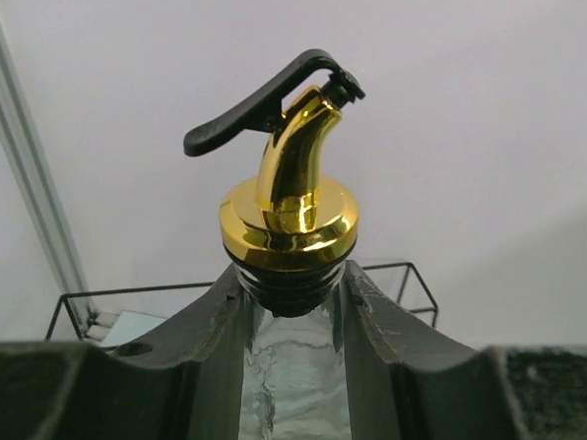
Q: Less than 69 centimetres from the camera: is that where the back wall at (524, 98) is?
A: Yes.
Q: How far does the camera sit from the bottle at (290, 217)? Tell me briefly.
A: The z-distance from the camera to the bottle at (290, 217) is 10.5 centimetres.
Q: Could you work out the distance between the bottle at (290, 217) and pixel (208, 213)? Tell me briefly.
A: The actual distance between the bottle at (290, 217) and pixel (208, 213) is close to 50.8 centimetres.
